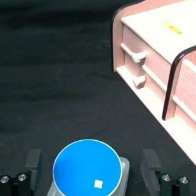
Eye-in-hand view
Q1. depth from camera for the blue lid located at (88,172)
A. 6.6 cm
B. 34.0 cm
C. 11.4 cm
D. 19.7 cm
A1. D.

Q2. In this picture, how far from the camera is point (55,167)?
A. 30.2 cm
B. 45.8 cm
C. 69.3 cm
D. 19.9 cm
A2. D.

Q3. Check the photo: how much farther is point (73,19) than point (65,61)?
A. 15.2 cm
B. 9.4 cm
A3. B.

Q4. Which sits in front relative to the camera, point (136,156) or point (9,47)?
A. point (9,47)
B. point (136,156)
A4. B.

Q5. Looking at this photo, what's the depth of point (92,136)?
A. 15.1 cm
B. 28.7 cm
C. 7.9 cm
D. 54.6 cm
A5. B.

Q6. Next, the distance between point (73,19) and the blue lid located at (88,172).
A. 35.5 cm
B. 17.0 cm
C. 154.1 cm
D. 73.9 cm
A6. A.

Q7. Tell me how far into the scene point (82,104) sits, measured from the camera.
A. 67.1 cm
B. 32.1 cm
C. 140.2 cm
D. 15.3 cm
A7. B.

